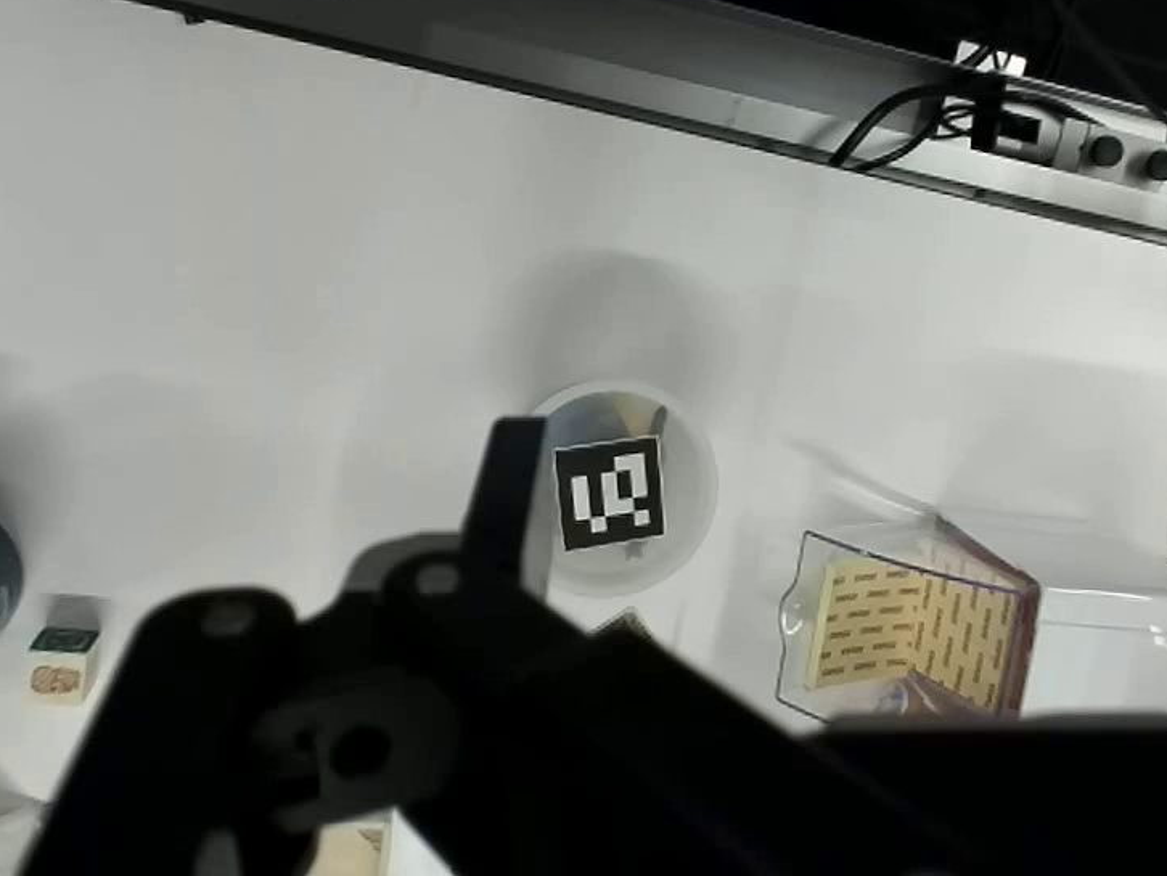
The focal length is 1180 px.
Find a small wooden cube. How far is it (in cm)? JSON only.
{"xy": [63, 648], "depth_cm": 62.6}
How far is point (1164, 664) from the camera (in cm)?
63.2
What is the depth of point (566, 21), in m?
0.755
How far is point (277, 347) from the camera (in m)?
0.651
